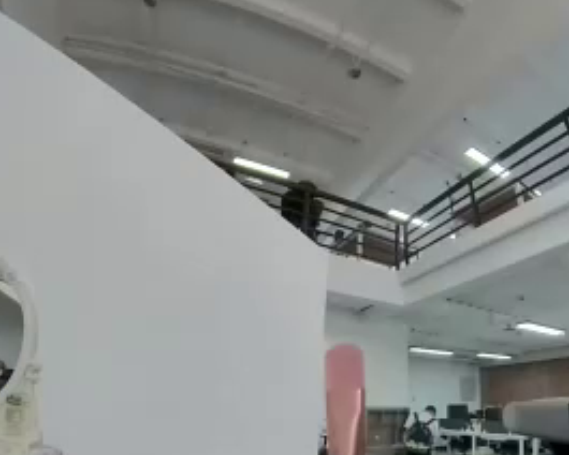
Does the surface at (488, 114) lie farther from the camera than the surface at (190, 237)?
[A] Yes [B] No

A

Camera distance of the surface at (162, 86)?
[A] 6.20 m [B] 3.32 m [C] 11.58 m

A

Which of the surface at (280, 99) or the surface at (303, 200) is the shorter distance from the camera?
[A] the surface at (280, 99) [B] the surface at (303, 200)

B

please estimate depth for the surface at (194, 432)
[A] 0.69 m [B] 1.32 m [C] 0.19 m [D] 0.36 m

B

Length of the straight line joining the surface at (303, 200) and the surface at (280, 99)?
[A] 1.24 m [B] 0.57 m [C] 2.73 m [D] 0.26 m

C

What's the range from the camera to the surface at (378, 363)?
[A] 10.29 m [B] 4.76 m

B

How far is it from the surface at (190, 237) over to the surface at (378, 363)?
[A] 4.18 m [B] 7.85 m [C] 14.72 m

A

